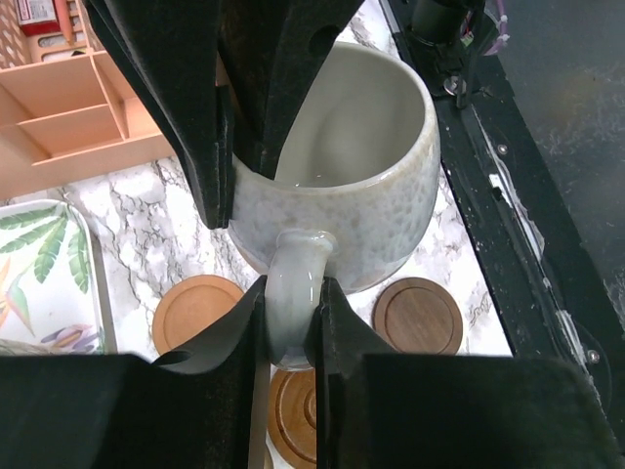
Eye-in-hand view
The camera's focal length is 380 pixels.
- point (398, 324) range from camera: 14.4 inches
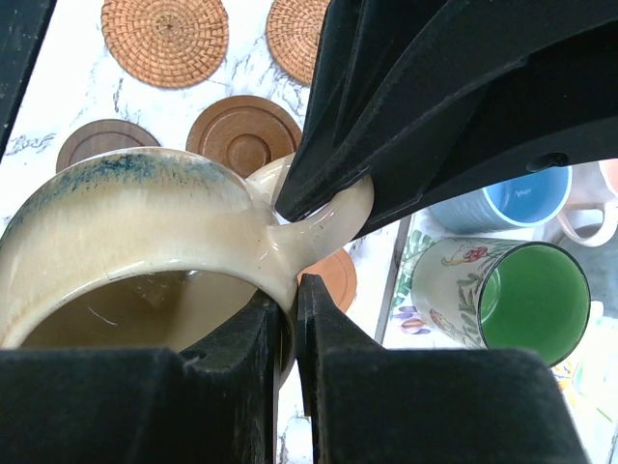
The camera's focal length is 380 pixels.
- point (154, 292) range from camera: 6.7 inches
